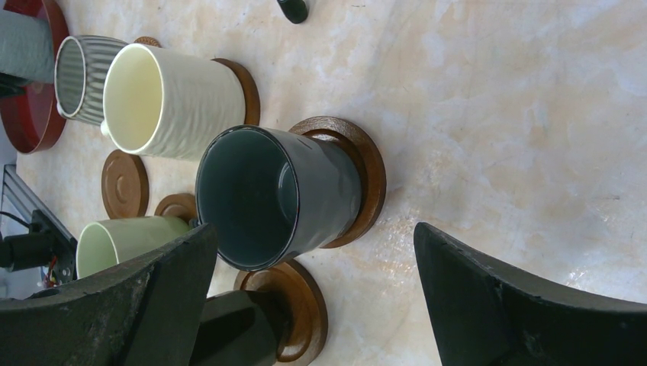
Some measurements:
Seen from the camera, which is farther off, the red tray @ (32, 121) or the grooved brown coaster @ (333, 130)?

The red tray.

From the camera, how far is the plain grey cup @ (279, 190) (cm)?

28.3 centimeters.

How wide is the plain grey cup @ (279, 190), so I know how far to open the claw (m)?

0.113 meters.

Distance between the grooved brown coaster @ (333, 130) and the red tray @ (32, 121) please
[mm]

694 millimeters.

